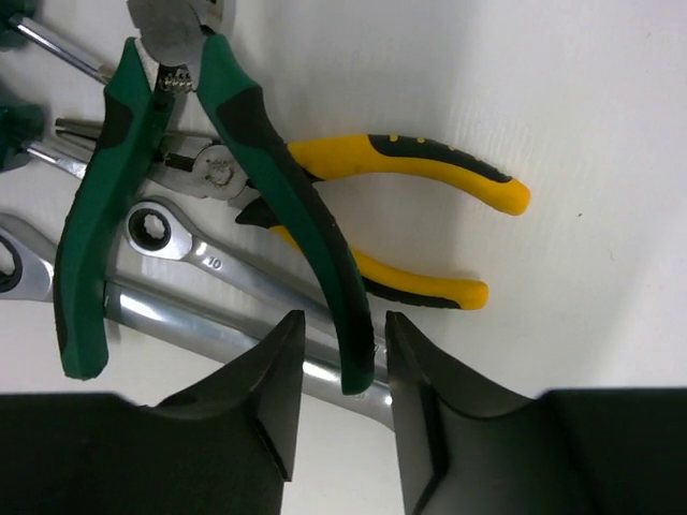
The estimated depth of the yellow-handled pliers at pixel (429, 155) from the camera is 0.140 m.
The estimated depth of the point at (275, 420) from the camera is 0.090 m.
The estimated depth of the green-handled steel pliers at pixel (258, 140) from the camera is 0.124 m.
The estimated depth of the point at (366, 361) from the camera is 0.147 m.
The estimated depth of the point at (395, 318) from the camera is 0.137 m.
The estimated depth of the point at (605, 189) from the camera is 0.153 m.
